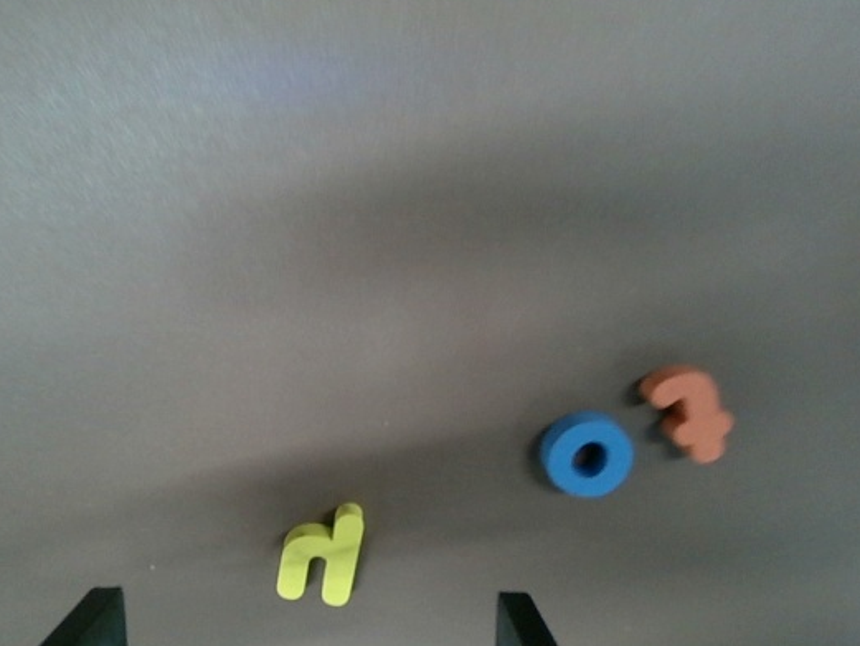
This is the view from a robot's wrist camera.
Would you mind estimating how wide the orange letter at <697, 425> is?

1.8 centimetres

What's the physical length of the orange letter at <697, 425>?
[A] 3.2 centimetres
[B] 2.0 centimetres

A

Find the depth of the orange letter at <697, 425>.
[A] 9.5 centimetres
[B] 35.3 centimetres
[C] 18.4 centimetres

C

